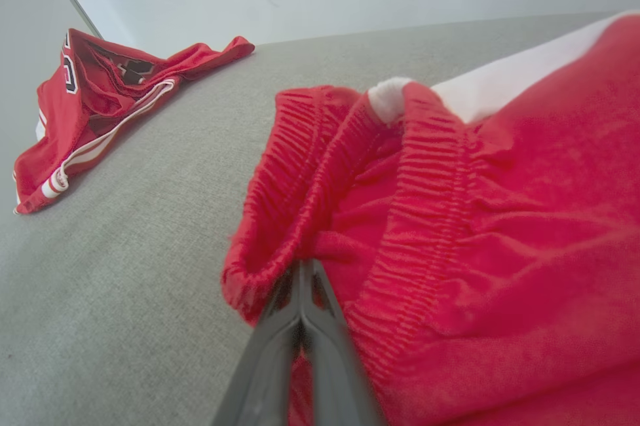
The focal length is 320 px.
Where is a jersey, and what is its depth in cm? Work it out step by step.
Pixel: (110, 92)
Edge pixels: (65, 37), (132, 124)
Span in the image = sqrt((132 - 65)^2 + (124 - 37)^2) = 110 px
Actual span: about 10.0 cm
Distance = focal length * actual span / span in the image = 320 * 10.0 / 110 = 29.1 cm
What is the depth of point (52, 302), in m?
0.181
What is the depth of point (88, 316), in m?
0.160
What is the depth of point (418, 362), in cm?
8.2
